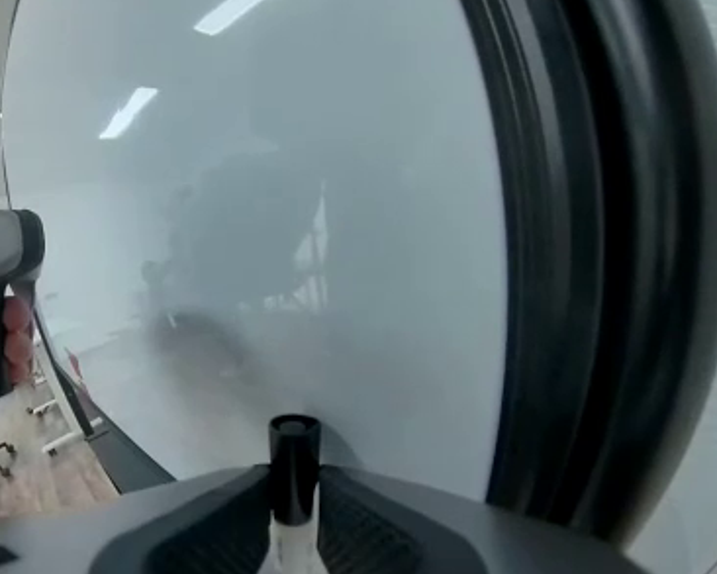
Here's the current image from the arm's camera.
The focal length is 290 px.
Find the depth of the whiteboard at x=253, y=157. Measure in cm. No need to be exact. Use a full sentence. The estimated depth of the whiteboard at x=253, y=157 from the camera is 10 cm.
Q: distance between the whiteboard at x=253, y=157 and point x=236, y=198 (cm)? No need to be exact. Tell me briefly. Straight-line distance, the whiteboard at x=253, y=157 to point x=236, y=198: 2 cm.
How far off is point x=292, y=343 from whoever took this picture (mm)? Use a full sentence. Along the camera's viewing axis, point x=292, y=343 is 111 mm out.
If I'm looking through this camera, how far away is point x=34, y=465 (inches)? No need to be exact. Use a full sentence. Relative to the camera, point x=34, y=465 sits at a depth of 43 in.
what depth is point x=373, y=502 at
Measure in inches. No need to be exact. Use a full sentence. The camera sees point x=373, y=502 at a depth of 3 in.
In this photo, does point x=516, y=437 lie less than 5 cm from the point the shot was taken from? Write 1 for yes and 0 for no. 0
